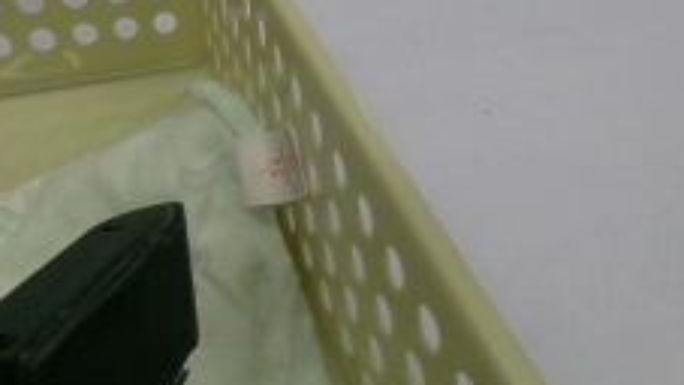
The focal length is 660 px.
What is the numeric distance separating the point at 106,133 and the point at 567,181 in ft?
0.576

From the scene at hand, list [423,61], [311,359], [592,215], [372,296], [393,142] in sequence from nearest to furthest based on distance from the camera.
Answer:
[372,296] → [311,359] → [592,215] → [393,142] → [423,61]

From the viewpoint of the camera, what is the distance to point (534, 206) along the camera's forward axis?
0.236m

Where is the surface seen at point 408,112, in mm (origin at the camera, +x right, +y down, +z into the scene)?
(28, -33, 273)

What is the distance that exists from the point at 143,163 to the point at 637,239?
0.168m

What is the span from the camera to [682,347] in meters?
0.195

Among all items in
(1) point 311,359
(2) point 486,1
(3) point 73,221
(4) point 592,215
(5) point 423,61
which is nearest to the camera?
(1) point 311,359

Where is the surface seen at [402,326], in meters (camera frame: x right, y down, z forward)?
(0.013, 0.027, 0.133)

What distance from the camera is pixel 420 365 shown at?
12.9cm

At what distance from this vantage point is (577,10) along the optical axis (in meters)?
0.337

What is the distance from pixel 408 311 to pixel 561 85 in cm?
19.6

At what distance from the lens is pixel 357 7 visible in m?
0.330

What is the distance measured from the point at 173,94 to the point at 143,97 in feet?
0.038

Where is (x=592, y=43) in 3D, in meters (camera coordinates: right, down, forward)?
(0.125, -0.075, 0.315)

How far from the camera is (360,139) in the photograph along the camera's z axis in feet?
0.446

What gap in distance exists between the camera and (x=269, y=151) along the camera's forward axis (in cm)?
18.8

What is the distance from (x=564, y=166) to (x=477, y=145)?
0.117 ft

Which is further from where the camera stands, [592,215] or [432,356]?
[592,215]

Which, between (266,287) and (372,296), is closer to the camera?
(372,296)

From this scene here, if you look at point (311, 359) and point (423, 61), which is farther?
point (423, 61)

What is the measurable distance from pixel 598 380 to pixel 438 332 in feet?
0.315

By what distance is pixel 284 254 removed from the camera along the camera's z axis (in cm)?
18.9

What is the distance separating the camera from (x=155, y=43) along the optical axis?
27.5 cm
